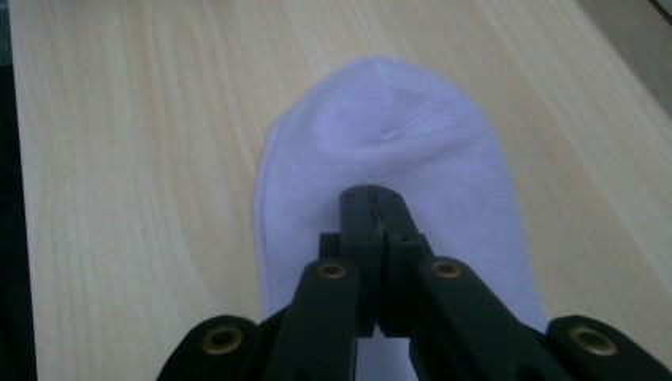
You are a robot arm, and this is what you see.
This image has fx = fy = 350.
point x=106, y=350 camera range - 105 millimeters
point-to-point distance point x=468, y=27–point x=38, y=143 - 175 millimeters
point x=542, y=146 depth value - 129 millimeters
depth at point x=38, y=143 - 125 millimeters
